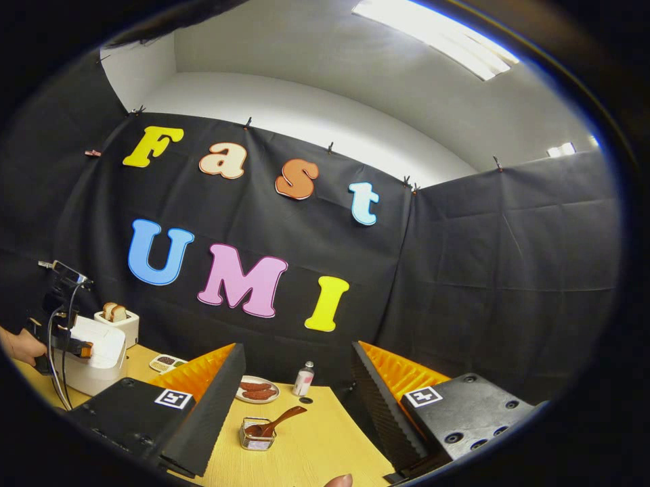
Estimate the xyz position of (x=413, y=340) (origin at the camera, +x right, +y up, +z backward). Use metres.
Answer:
(0.430, -0.507, -0.858)

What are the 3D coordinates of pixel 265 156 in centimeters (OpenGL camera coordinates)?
(-31.3, 54.1, -106.1)

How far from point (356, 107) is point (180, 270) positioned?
220.0 cm

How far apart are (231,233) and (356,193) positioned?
74.1cm

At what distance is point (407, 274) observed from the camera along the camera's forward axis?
3.681ft

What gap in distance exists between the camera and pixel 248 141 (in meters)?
1.02

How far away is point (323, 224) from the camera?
1090 millimetres

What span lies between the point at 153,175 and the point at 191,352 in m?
1.00

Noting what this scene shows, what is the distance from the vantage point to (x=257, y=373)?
0.81 m

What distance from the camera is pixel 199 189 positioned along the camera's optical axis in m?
0.88

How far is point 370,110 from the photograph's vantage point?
73.71 inches

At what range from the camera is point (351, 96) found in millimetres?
1865

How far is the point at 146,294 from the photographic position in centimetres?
69.8

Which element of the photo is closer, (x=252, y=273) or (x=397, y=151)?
(x=252, y=273)

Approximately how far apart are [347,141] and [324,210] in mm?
845

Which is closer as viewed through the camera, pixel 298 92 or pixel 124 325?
pixel 124 325

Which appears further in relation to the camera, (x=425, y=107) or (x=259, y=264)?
(x=425, y=107)
